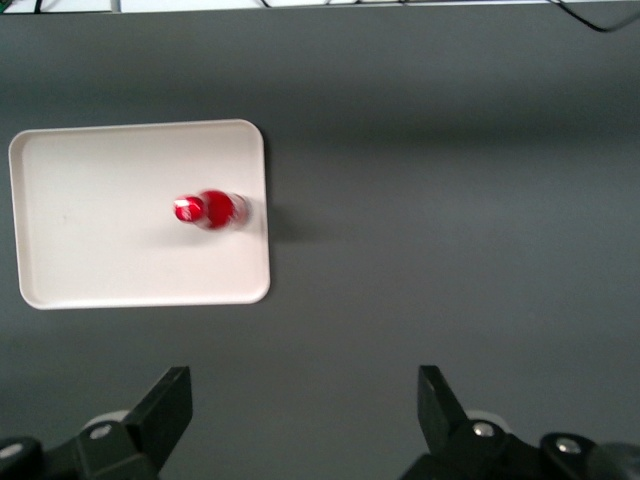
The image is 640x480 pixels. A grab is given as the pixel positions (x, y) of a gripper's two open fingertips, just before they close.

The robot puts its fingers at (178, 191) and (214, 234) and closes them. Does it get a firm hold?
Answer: Yes

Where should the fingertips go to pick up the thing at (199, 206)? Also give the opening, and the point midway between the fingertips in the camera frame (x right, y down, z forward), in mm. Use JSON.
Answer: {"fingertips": [[185, 178], [210, 242]], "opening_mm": 75, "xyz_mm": [-138, -33, 421]}

